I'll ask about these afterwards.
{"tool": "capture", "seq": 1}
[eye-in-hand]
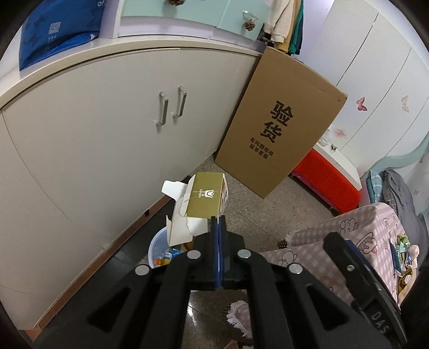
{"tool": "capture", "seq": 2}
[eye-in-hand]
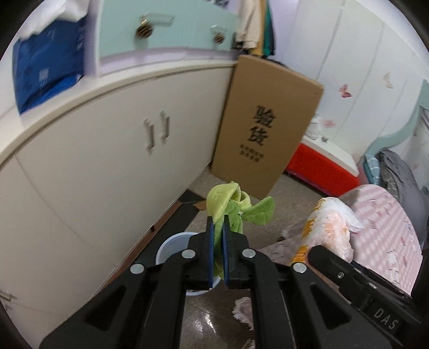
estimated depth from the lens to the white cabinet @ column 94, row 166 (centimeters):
31.6
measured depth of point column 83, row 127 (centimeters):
24.0
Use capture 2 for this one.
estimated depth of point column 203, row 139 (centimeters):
85.0
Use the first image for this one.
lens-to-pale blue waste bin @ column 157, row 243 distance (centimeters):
51.5
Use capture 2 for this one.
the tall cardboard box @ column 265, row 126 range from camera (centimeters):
79.6
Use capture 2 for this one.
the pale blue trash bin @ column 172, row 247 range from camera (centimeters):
60.6
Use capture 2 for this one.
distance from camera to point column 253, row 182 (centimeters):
106.0
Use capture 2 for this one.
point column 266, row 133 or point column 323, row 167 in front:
point column 266, row 133
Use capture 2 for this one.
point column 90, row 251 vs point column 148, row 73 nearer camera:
point column 148, row 73
